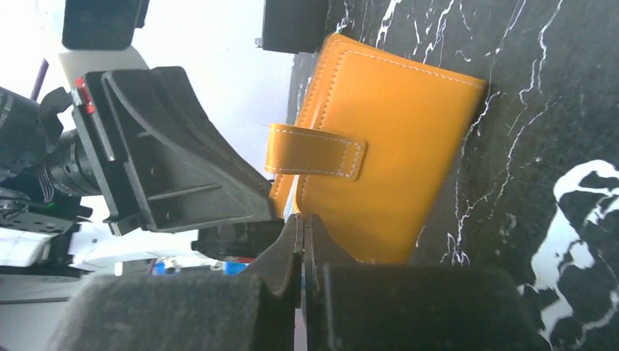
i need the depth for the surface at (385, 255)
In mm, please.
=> 163 millimeters.
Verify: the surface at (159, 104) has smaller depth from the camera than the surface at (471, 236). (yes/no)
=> No.
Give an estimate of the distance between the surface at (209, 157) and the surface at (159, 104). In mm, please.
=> 46 millimeters.
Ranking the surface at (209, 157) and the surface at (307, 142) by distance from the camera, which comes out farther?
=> The surface at (209, 157).
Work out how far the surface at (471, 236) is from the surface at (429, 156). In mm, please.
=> 43 millimeters.
